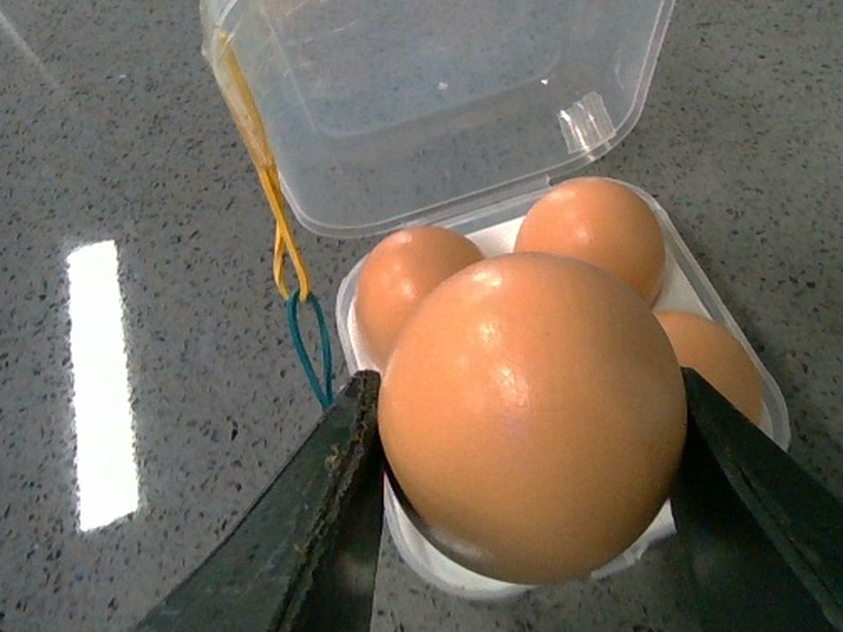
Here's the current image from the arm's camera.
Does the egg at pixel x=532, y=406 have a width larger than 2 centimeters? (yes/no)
yes

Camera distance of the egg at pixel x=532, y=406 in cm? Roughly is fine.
about 8 centimeters

